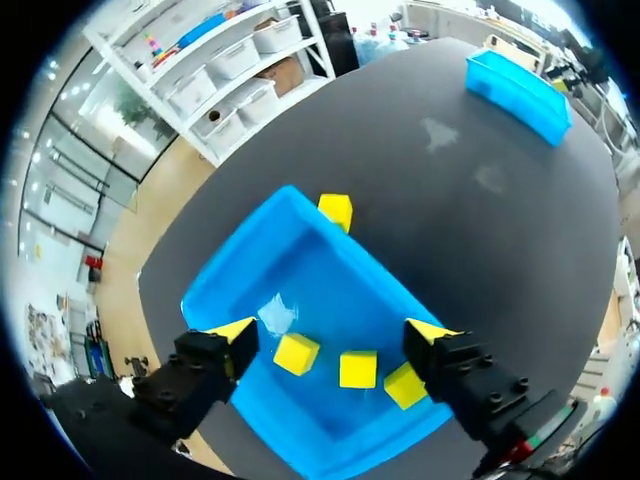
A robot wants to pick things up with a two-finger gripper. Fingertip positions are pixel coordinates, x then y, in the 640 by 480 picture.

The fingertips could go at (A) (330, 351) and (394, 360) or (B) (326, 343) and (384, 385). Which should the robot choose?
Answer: A

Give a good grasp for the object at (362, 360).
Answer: [[333, 364], [388, 365]]

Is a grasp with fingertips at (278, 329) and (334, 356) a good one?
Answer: Yes

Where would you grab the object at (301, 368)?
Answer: [[279, 340], [325, 361]]

